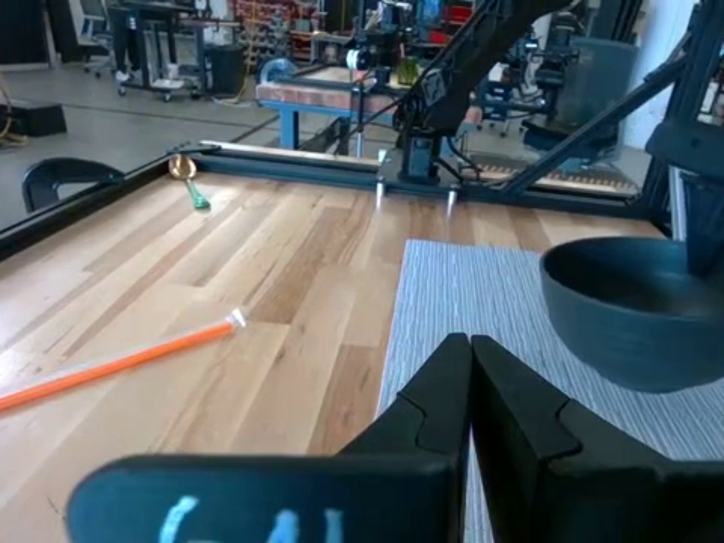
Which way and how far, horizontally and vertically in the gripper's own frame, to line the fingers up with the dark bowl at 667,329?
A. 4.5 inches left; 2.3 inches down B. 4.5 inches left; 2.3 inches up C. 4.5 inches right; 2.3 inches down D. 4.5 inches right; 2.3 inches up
C
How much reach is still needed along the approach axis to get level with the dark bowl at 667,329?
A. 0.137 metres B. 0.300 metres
A
